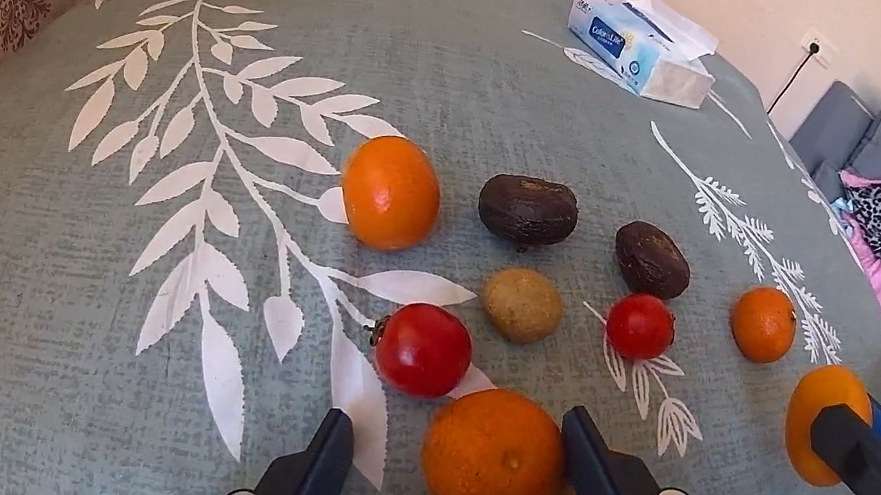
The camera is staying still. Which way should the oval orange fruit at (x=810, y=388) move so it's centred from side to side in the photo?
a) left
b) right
a) left
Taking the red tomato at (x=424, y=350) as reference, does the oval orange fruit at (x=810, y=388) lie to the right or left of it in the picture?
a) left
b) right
b) right
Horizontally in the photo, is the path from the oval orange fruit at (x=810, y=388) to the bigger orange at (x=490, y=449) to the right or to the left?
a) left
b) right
a) left
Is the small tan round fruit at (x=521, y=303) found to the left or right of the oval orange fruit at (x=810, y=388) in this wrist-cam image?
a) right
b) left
b) left
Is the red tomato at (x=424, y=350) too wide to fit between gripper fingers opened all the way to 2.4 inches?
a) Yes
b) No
b) No
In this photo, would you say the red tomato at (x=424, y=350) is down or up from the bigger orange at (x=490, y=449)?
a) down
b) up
b) up
